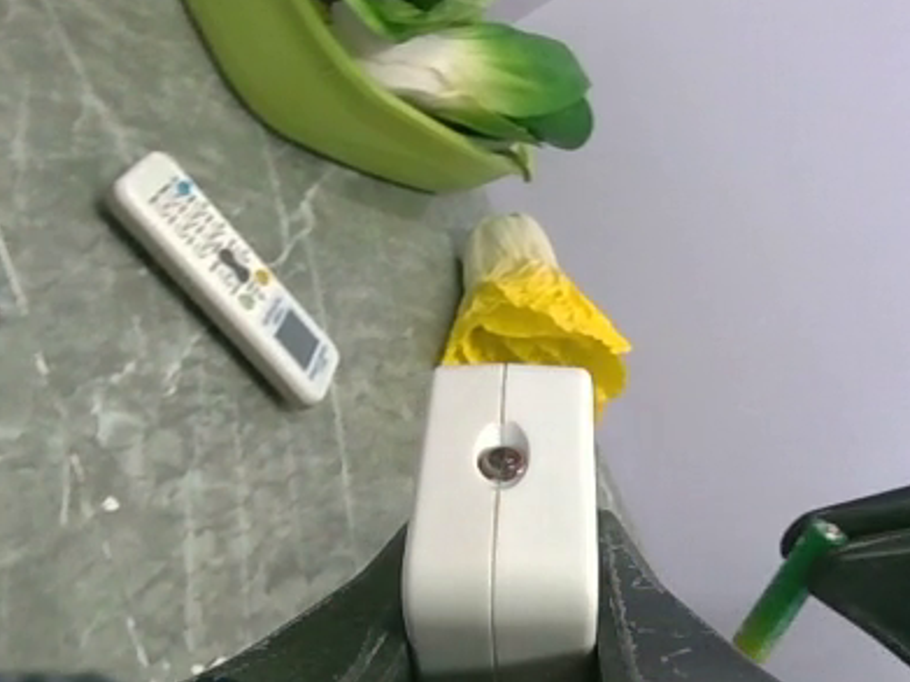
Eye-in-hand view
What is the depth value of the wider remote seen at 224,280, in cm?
41.1
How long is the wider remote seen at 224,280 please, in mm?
130
